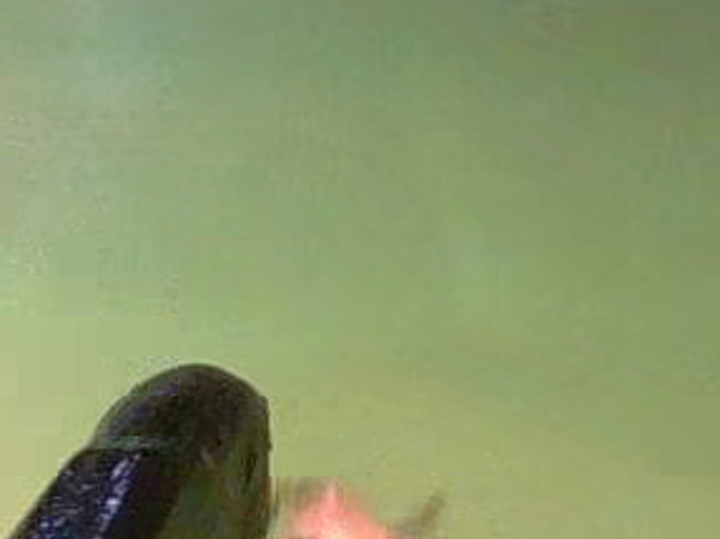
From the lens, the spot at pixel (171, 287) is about 18.9 centimeters away.
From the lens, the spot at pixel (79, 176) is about 20.8 centimeters away.
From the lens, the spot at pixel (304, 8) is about 26.6 centimeters away.
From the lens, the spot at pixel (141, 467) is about 7.7 centimeters away.
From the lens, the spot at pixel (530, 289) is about 20.1 centimeters away.
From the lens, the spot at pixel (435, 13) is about 27.4 centimeters away.
